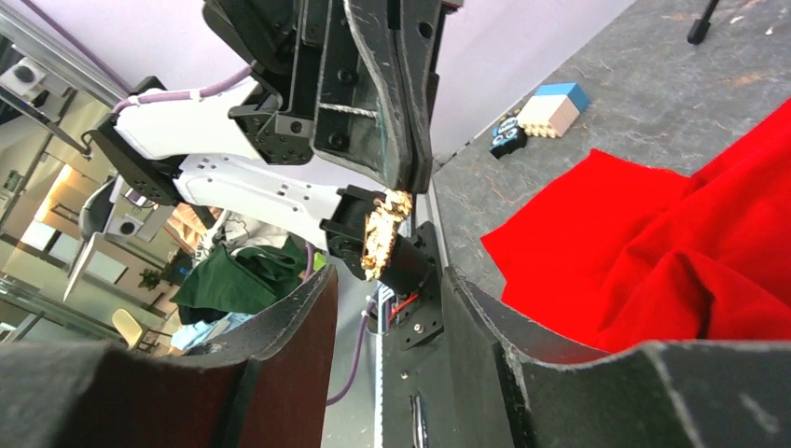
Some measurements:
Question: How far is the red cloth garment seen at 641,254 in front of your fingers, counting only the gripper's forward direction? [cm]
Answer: 8.7

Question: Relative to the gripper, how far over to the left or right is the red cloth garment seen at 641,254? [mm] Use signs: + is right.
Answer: +182

